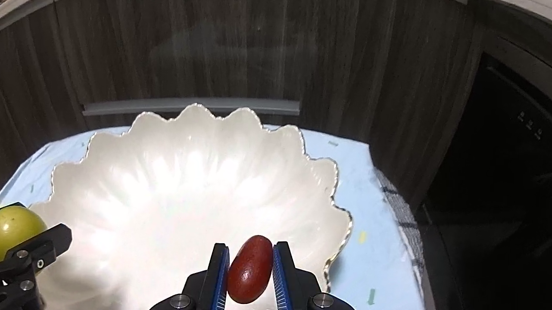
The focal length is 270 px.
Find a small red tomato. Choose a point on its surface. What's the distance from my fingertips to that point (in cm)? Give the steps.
Where the fingertips would meet: at (252, 254), depth ≈ 12.9 cm
Small red tomato: at (250, 271), depth ≈ 9.9 cm
Ahead = object depth - fingertip depth = 9.9 - 12.9 = -3.0 cm
Right of the fingertips ≈ -0.1 cm
Down from the fingertips ≈ -0.2 cm
Total distance = √(ahead² + right² + down²) = √((-3.0)² + (-0.1)² + (-0.2)²) = 3.0 cm
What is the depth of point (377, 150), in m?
0.623
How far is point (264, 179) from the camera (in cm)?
27.4
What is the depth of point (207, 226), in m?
0.258
